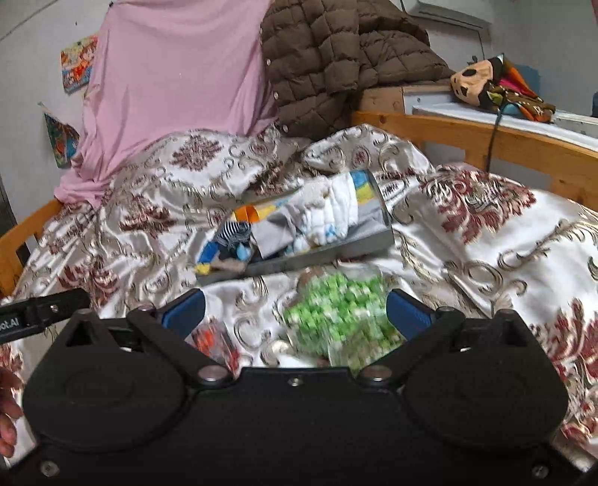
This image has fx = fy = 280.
camera-to-shallow grey tray at (336,254) distance: 40 centimeters
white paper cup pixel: No white paper cup in this image
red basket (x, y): No red basket visible
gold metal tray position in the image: No gold metal tray in view
